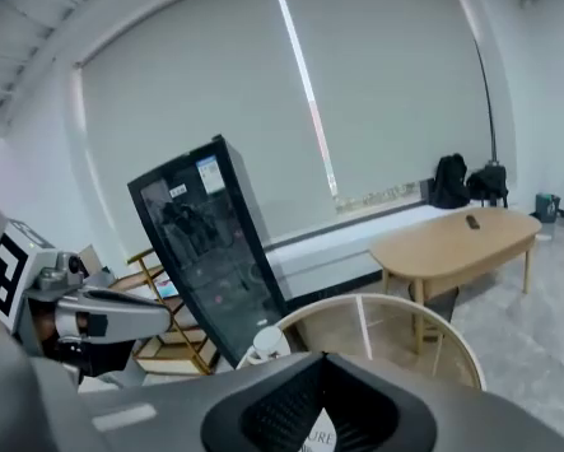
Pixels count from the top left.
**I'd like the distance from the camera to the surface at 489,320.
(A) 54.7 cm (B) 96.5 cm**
(A) 54.7 cm

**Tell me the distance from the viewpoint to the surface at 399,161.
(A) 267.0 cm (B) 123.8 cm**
(B) 123.8 cm

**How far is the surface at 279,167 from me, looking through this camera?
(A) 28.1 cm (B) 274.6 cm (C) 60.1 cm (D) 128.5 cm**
(D) 128.5 cm

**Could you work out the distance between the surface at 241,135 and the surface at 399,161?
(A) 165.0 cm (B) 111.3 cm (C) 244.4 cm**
(B) 111.3 cm

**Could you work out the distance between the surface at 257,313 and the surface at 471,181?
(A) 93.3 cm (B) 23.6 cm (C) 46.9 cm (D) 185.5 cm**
(D) 185.5 cm

